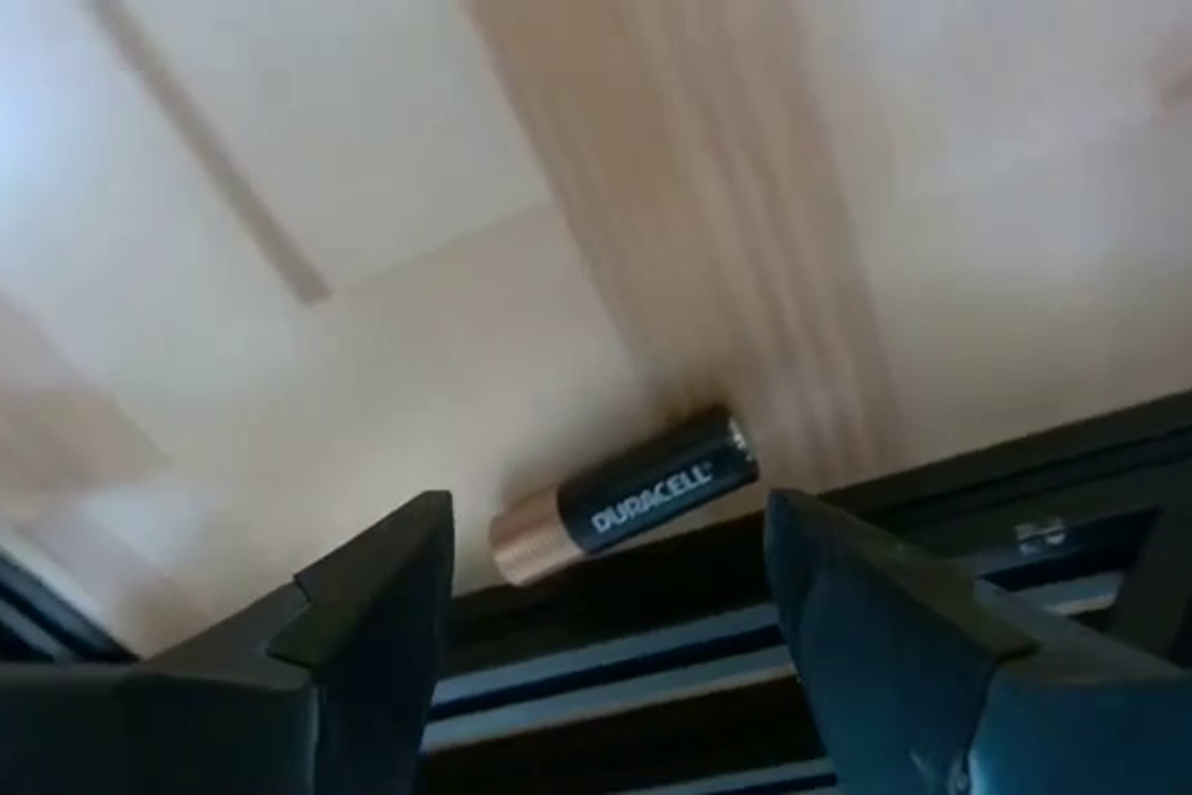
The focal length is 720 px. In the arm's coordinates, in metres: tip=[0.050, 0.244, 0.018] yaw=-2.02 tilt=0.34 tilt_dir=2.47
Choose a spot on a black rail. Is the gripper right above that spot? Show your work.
Black rail: pixel (1095, 469)
Spot straight below the gripper: (613, 424)
Offset right in the image ~ 0.080 m
Offset up in the image ~ 0.001 m
Image right, in the arm's axes = (cos(yaw), sin(yaw)) = (cos(-2.02), sin(-2.02)) = (-0.434, -0.901)
Image up, in the arm's axes = (-sin(yaw), cos(yaw)) = (0.901, -0.434)
Move = offset right * image right + offset up * image up = 0.080 * (-0.434, -0.901) + 0.001 * (0.901, -0.434) = (-0.034, -0.073) m
Goal = tip + move = (0.050, 0.244) + (-0.034, -0.073) = (0.016, 0.171) m
Length of the move = sqrt((-0.034)**2 + (-0.073)**2) = 0.081 m
Lined up (within 0.02 m)? 0.081 >= 0.02, so no
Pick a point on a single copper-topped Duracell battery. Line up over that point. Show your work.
Single copper-topped Duracell battery: pixel (625, 497)
Spot straight below the gripper: (613, 424)
Offset right in the image ~ 0.003 m
Offset up in the image ~ -0.009 m
Image right, in the arm's axes = (cos(yaw), sin(yaw)) = (cos(-2.02), sin(-2.02)) = (-0.434, -0.901)
Image up, in the arm's axes = (-sin(yaw), cos(yaw)) = (0.901, -0.434)
Move = offset right * image right + offset up * image up = 0.003 * (-0.434, -0.901) + (-0.009) * (0.901, -0.434) = (-0.009, 0.001) m
Goal = tip + move = (0.050, 0.244) + (-0.009, 0.001) = (0.041, 0.245) m
Length of the move = sqrt((-0.009)**2 + 0.001**2) = 0.009 m
Lined up to begin with (within 0.02 m)? 0.009 < 0.02, so yes
